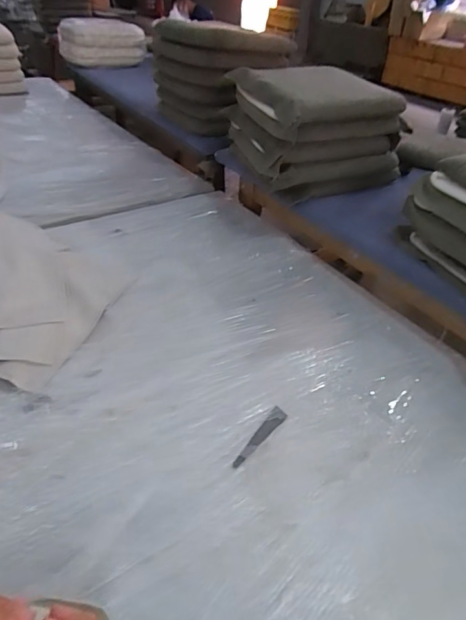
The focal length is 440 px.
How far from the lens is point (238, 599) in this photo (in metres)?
0.652

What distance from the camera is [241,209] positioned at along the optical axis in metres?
1.649

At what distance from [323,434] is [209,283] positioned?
1.807ft

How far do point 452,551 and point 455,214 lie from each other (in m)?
0.701

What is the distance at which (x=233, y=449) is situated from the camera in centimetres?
83.3

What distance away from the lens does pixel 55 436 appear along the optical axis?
33.33 inches

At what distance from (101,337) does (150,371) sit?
0.147 m

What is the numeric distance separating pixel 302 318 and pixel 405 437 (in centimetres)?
38.0

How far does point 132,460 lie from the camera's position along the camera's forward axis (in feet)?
2.679

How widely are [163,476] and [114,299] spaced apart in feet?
1.605

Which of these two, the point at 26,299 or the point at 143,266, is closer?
the point at 26,299

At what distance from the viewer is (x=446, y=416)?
0.905 metres

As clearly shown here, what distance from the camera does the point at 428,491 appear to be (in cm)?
78.2

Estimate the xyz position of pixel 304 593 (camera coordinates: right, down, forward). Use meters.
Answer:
(0.104, 0.404, 0.656)

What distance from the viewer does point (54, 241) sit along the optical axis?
4.047ft

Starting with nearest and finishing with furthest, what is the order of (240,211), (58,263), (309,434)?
(309,434) → (58,263) → (240,211)

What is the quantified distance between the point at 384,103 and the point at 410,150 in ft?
1.163

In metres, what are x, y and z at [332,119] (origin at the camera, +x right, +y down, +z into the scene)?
(0.291, -0.558, 1.240)

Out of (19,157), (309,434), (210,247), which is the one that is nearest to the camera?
(309,434)

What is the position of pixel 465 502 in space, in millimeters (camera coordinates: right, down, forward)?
(405, 333, 775)

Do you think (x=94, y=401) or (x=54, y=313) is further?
(x=54, y=313)

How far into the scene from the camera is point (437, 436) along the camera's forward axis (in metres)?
0.868

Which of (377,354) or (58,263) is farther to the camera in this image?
(58,263)
